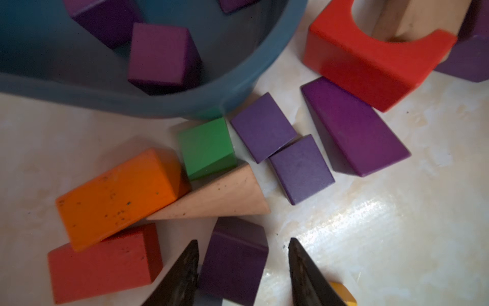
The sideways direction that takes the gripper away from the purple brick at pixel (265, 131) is left.
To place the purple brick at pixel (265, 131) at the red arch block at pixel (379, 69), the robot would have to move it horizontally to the right in the image.
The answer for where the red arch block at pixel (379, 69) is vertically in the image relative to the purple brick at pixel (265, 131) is up.
